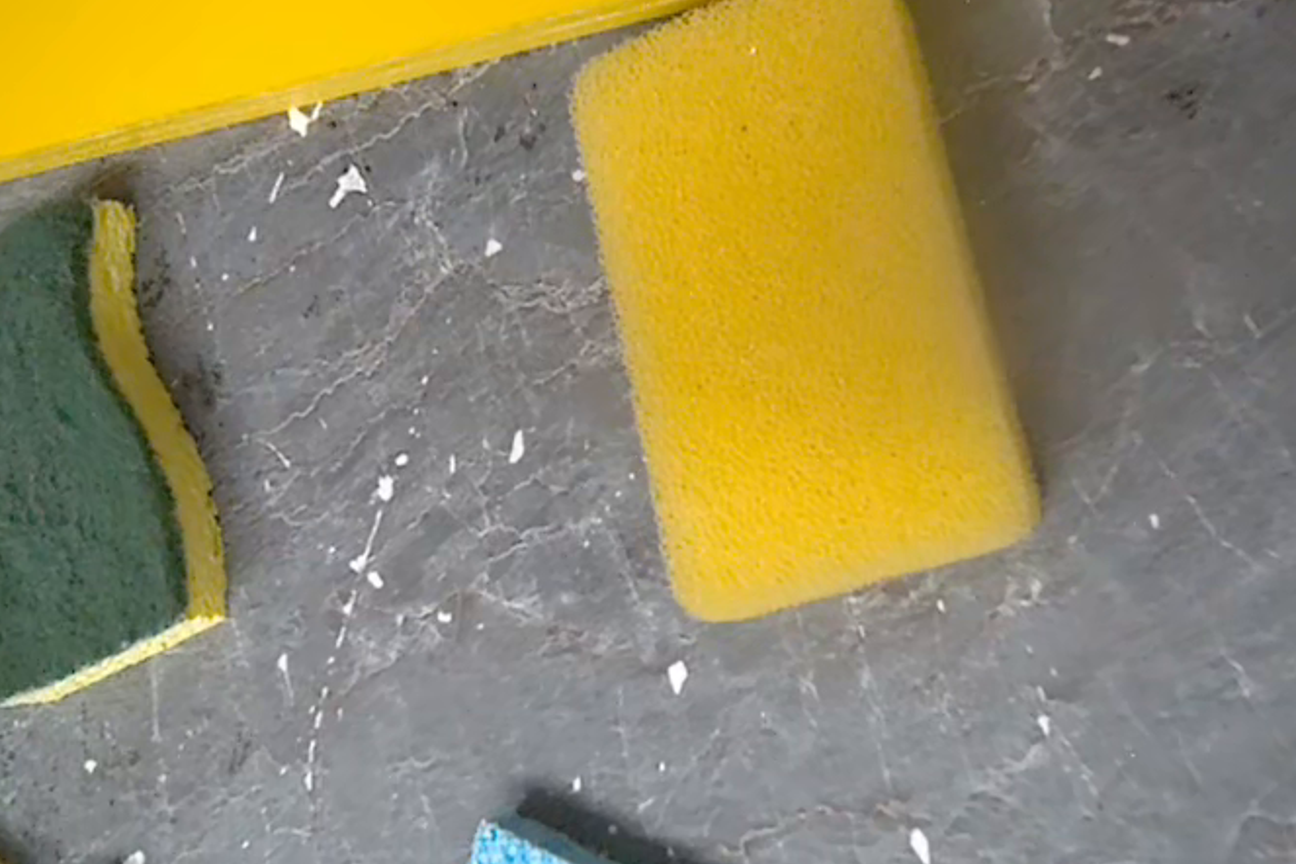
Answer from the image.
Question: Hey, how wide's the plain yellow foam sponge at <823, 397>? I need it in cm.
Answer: Best guess: 7.1 centimetres.

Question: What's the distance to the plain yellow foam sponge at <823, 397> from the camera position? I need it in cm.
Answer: Looks like 25.0 centimetres.

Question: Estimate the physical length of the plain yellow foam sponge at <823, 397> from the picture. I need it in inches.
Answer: I'd say 4.5 inches.

